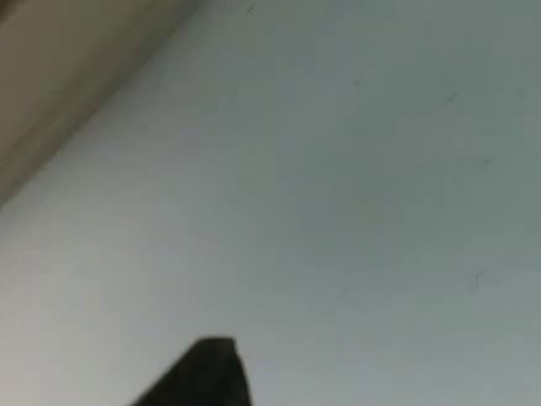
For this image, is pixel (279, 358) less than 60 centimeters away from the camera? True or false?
True.
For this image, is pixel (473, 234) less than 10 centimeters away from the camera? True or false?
False.
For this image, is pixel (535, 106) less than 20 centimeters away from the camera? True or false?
False.
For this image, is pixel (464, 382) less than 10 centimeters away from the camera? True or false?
False.
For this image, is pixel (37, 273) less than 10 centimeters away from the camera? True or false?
False.
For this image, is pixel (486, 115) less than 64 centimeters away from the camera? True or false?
True.
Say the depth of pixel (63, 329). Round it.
Approximately 25 centimeters.
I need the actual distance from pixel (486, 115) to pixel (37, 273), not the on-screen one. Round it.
Close to 11 centimeters.
